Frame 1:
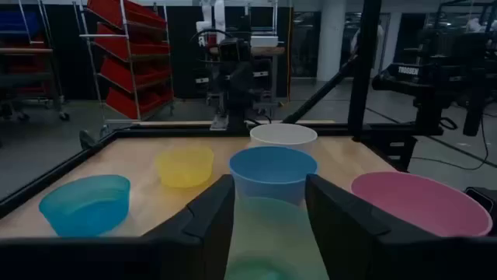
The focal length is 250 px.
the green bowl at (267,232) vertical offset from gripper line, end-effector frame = Down: 16.6 centimetres
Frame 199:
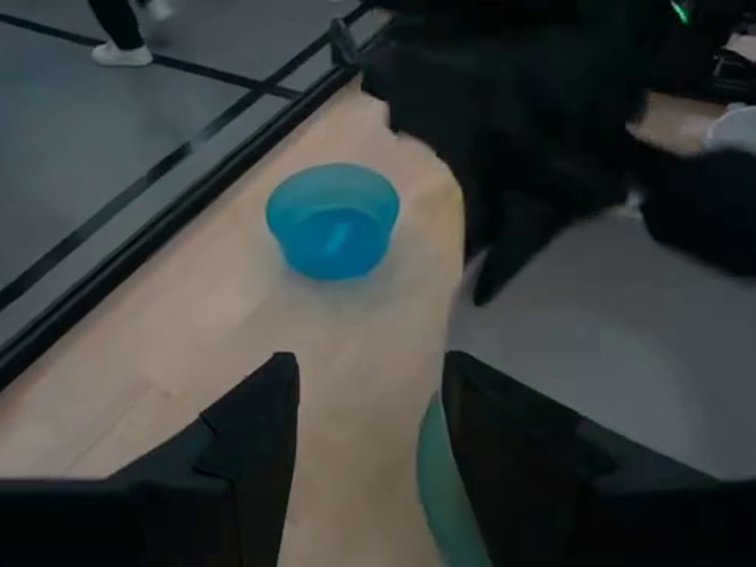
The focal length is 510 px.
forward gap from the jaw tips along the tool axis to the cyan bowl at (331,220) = 39.8 centimetres
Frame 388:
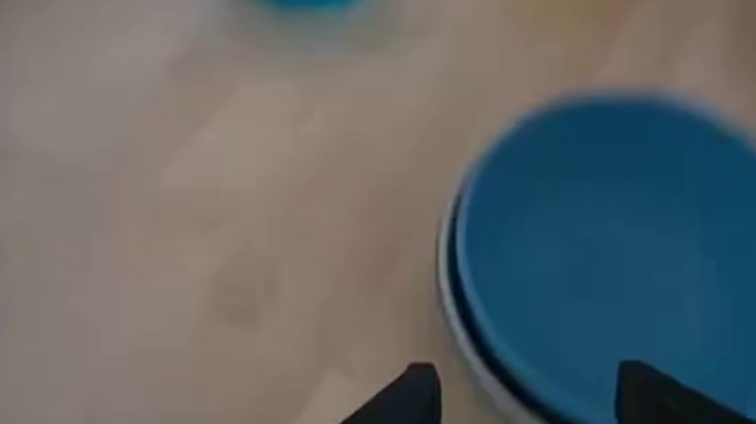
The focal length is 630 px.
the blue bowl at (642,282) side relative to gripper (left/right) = Right
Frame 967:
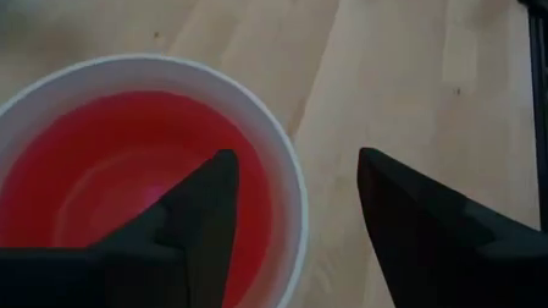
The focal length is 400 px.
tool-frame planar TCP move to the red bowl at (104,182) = Left: 10.0 centimetres and down: 6.4 centimetres
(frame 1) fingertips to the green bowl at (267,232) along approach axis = 17.0 centimetres
